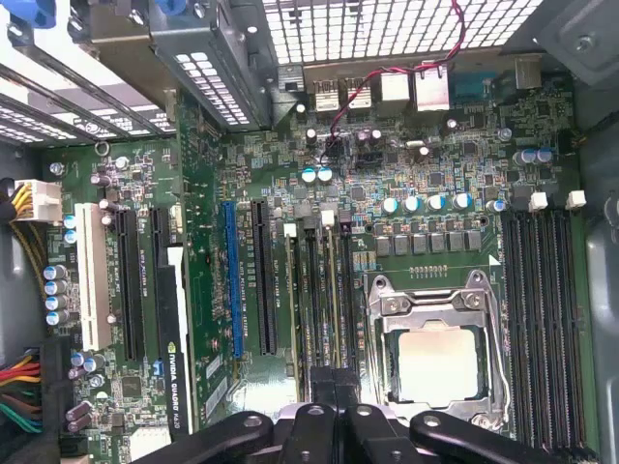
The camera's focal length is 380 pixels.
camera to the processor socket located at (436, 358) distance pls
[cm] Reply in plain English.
The range from the camera to the processor socket located at (436, 358) is 21.6 cm.
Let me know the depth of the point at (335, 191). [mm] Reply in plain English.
The z-distance from the camera to the point at (335, 191) is 225 mm.
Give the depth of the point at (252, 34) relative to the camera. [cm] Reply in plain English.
Along the camera's viewing axis, the point at (252, 34) is 16.0 cm out.
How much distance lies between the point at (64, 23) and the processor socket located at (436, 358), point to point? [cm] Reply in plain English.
distance from the point at (64, 23) to the processor socket located at (436, 358) is roughly 22.5 cm
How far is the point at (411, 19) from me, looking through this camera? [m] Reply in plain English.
Measured from the camera, the point at (411, 19) is 0.157 m away.
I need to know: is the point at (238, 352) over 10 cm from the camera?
yes
